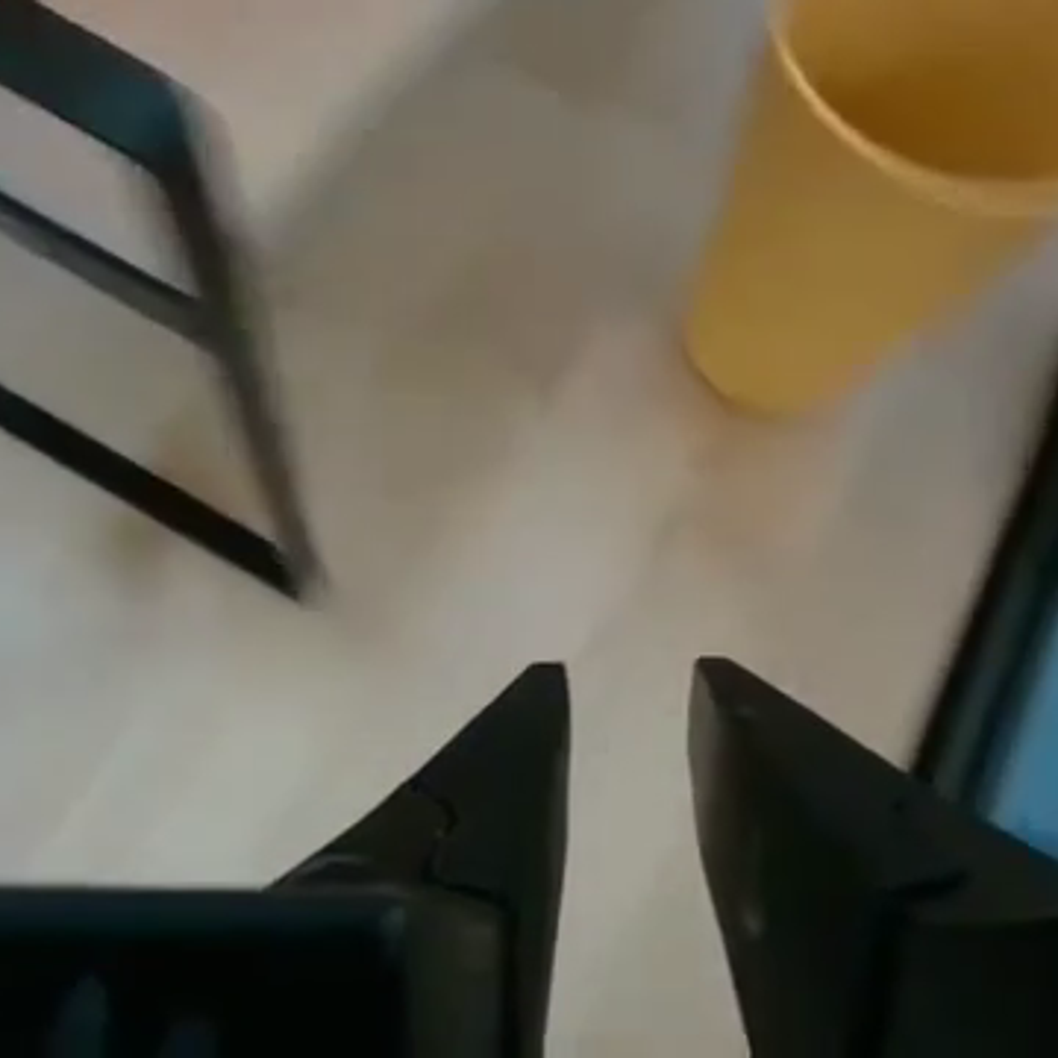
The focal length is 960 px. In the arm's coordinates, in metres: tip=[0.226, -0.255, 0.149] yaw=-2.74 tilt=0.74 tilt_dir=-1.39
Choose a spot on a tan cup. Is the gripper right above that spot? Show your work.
Tan cup: at (944, 113)
Spot straight below the gripper: (445, 822)
Gap right in the picture ≈ 0.116 m
Gap up in the picture ≈ 0.173 m
Picture right, in the arm's axes = (cos(yaw), sin(yaw)) = (cos(-2.74), sin(-2.74)) = (-0.920, -0.391)
Picture up, in the arm's axes = (-sin(yaw), cos(yaw)) = (0.391, -0.920)
Move = gap right * picture right + gap up * picture up = 0.116 * (-0.920, -0.391) + 0.173 * (0.391, -0.920) = (-0.039, -0.205) m
Target = tip + move = (0.226, -0.255) + (-0.039, -0.205) = (0.187, -0.460) m
Distance to move = sqrt((-0.039)^2 + (-0.205)^2) = 0.209 m
Lined up (within 0.02 m)? 0.209 >= 0.02, so no
